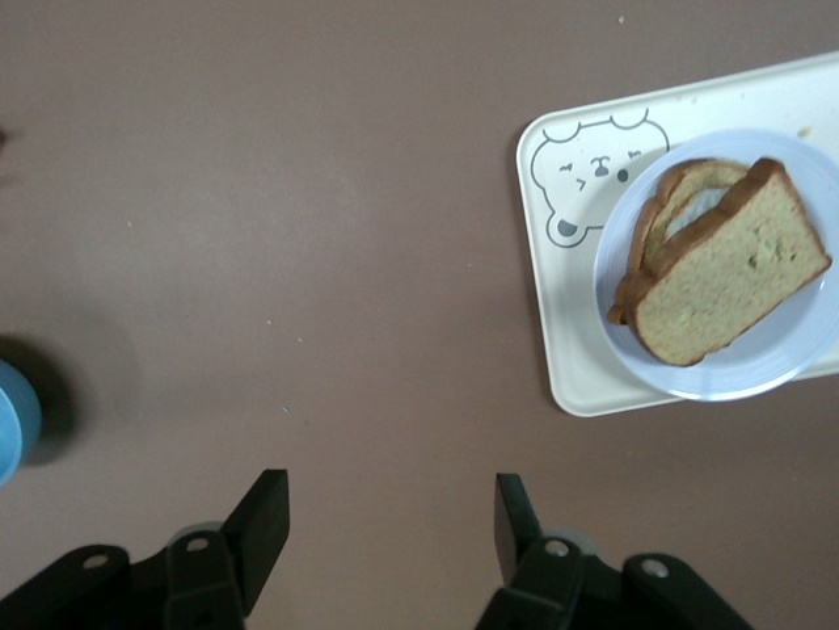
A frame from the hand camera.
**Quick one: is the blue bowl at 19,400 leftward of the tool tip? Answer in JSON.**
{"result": true}

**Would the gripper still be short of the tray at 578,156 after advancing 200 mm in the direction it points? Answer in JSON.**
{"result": true}

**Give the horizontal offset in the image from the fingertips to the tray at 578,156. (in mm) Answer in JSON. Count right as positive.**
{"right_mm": 140}

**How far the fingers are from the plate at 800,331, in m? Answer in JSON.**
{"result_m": 0.449}

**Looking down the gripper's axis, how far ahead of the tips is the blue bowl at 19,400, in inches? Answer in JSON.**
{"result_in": 10.6}

